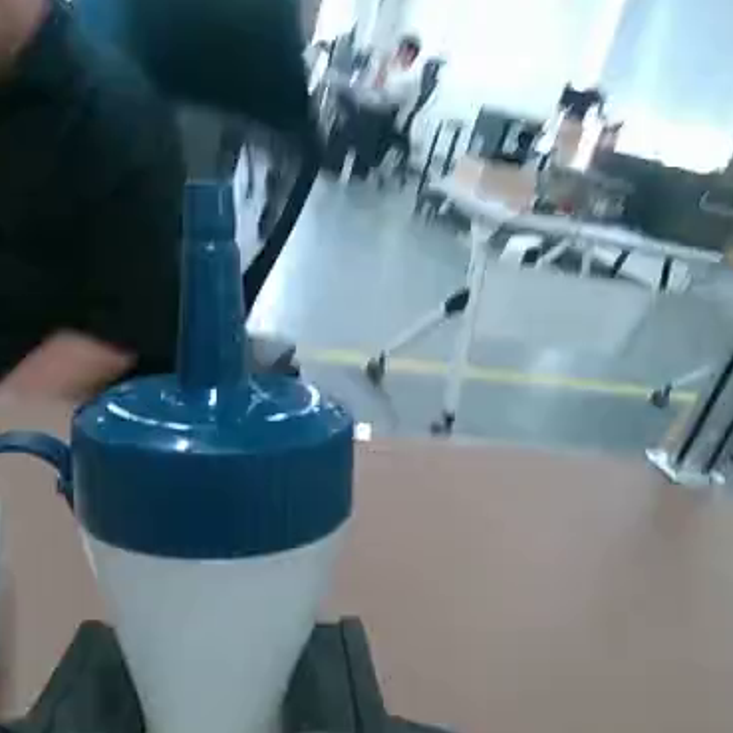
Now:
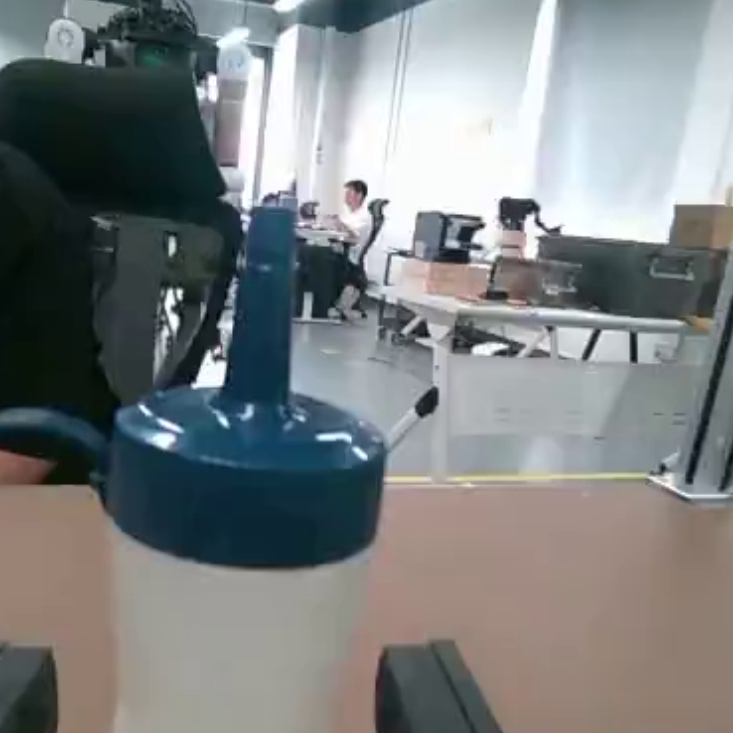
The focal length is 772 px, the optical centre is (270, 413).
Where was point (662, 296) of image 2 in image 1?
[707, 228]
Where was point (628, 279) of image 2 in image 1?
[677, 206]
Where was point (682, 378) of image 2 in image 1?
[707, 311]
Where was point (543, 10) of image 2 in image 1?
out of view
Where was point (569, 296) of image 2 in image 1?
[615, 216]
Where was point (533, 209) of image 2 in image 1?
[596, 101]
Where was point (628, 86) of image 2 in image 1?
out of view
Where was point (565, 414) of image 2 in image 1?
[586, 330]
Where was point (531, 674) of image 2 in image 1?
[527, 624]
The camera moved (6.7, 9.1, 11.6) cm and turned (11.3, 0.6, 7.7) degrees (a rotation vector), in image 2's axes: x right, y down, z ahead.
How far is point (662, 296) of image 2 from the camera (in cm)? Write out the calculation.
In image 1: (707, 228)
Lens distortion: small
Corrected for the turn = (707, 228) rotated by (-11.3, -0.6, -7.7) degrees = (664, 330)
Shift in y = 330 - 296 = 34 px
Pixels from centre = 330 - 413 = -83 px
Depth = (focal length · move down - pixels from centre · move ahead) / shift = (772 · 9.1 - (-83) · 11.6) / 34 = (7025.2 - (-962.8)) / 34 = 7988 / 34 = 234.9 cm
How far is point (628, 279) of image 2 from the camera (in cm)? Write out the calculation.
In image 1: (677, 206)
Lens distortion: small
Corrected for the turn = (677, 206) rotated by (-11.3, -0.6, -7.7) degrees = (631, 314)
Shift in y = 314 - 279 = 35 px
Pixels from centre = 314 - 413 = -99 px
Depth = (focal length · move down - pixels from centre · move ahead) / shift = (772 · 9.1 - (-99) · 11.6) / 35 = (7025.2 - (-1148.4)) / 35 = 8173.6 / 35 = 233.5 cm
